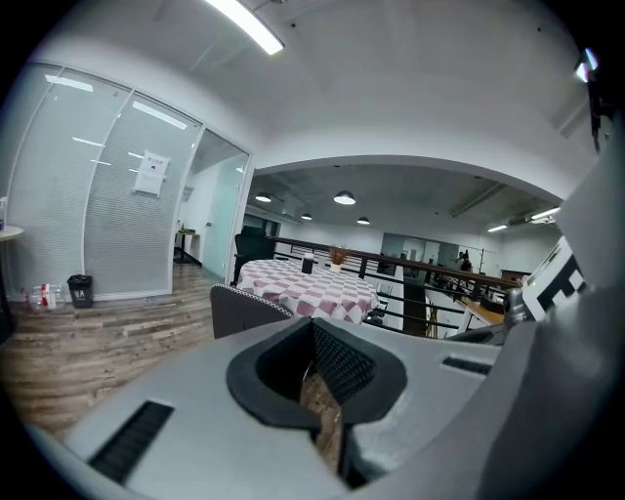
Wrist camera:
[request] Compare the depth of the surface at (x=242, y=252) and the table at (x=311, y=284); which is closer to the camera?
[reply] The table at (x=311, y=284).
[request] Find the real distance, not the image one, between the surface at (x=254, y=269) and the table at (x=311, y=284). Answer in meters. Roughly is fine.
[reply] 0.4 m.
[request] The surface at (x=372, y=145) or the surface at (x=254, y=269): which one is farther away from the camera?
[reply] The surface at (x=372, y=145).
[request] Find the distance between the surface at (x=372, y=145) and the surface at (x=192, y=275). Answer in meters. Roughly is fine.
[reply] 3.5 m.
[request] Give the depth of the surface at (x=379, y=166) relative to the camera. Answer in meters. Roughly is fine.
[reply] 3.4 m.
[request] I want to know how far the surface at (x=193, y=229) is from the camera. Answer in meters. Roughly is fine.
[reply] 3.0 m.
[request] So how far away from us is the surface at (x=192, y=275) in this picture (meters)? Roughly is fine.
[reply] 2.3 m.
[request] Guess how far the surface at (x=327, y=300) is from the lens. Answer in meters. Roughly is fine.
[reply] 0.7 m.
